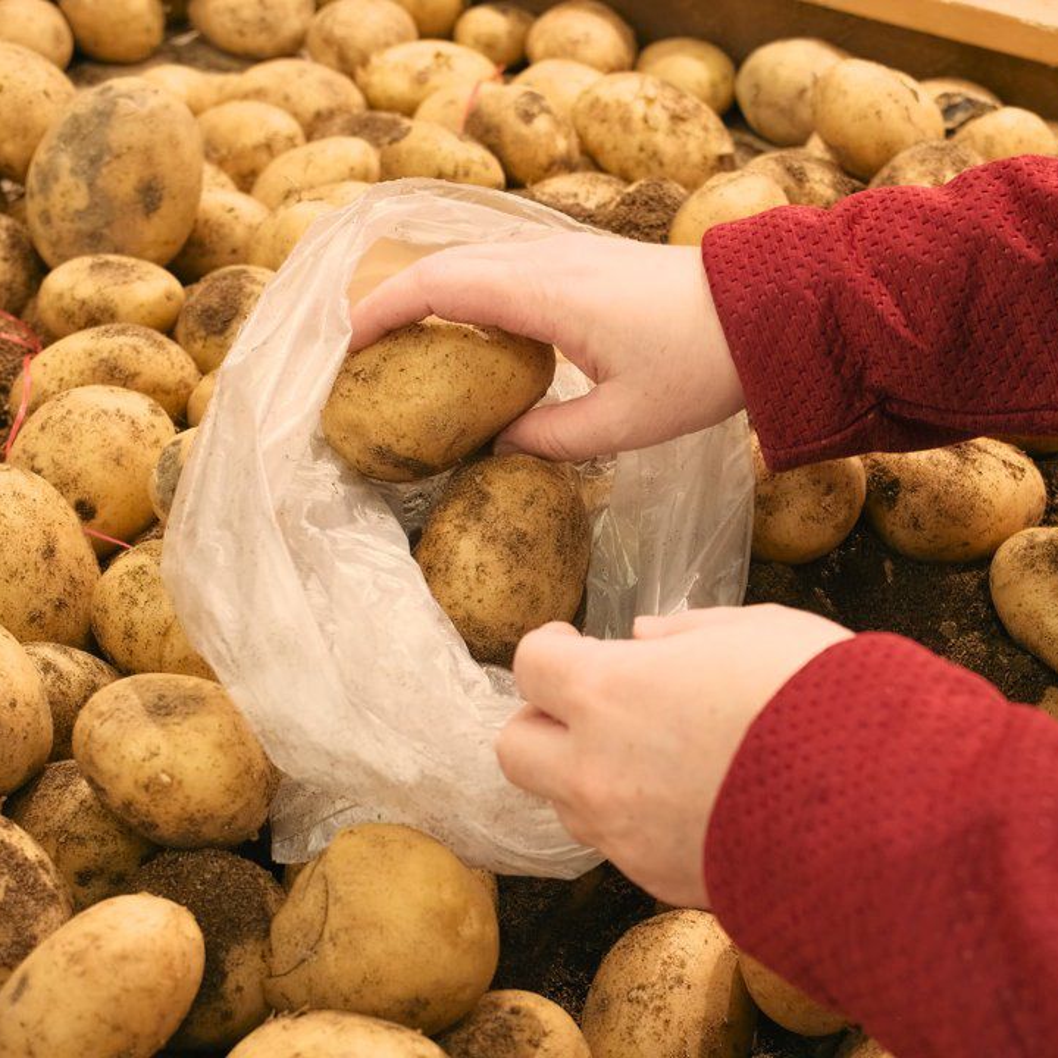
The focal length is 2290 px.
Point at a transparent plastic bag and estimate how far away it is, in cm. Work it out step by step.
Position in the image: (359, 582)
Opposite edges: (365, 196), (470, 863)
Size in pixels = sqrt((470 - 365)**2 + (863 - 196)**2) = 675 px
Physical size ~ 26.9 cm
Distance = focal length * physical size / size in pixels = 2290 * 26.9 / 675 = 91.3 cm
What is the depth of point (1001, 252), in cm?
87.1
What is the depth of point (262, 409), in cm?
92.9
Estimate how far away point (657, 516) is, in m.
1.001
